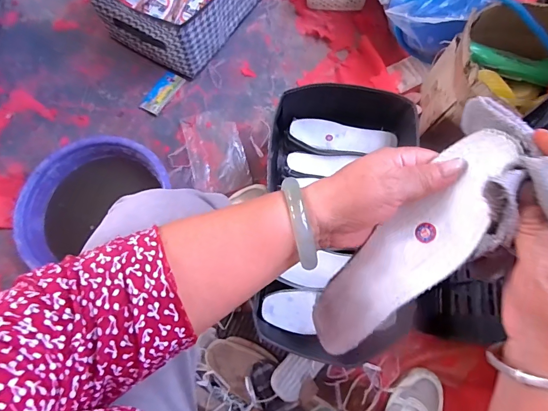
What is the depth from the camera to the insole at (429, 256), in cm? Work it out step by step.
Edge pixels: (512, 138), (328, 352)
Physical size across the line of sight ~ 21.9 cm
Size in pixels = sqrt((512 - 328)**2 + (352 - 138)**2) = 282 px
Focal length ~ 370 px
Distance = focal length * physical size / size in pixels = 370 * 21.9 / 282 = 28.7 cm
